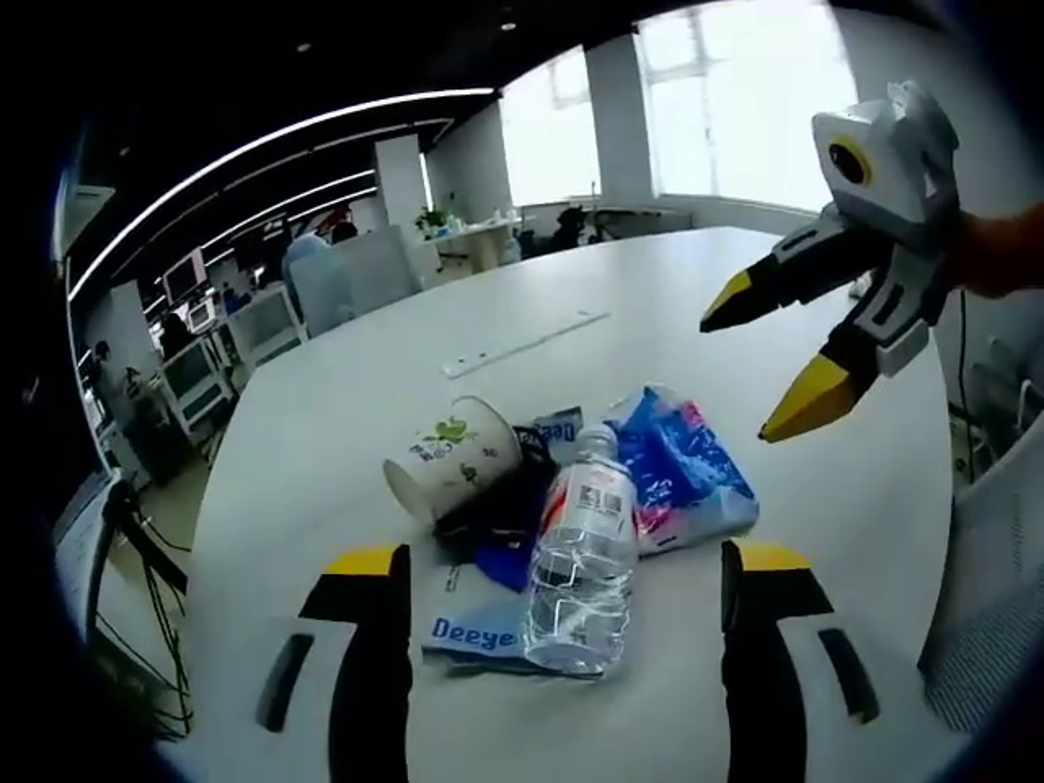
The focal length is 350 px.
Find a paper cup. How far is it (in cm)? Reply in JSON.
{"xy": [465, 449], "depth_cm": 21.8}
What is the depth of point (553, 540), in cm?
16.5
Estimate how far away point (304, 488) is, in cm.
29.6
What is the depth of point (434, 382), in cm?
44.8
